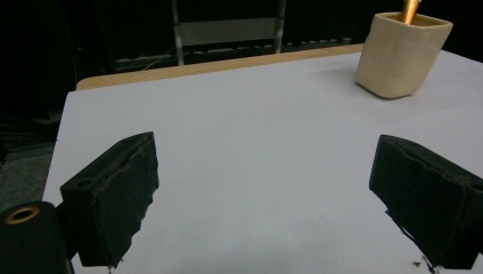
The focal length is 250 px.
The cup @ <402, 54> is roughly 10.0 cm across.
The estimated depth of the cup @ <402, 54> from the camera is 34.0 cm.
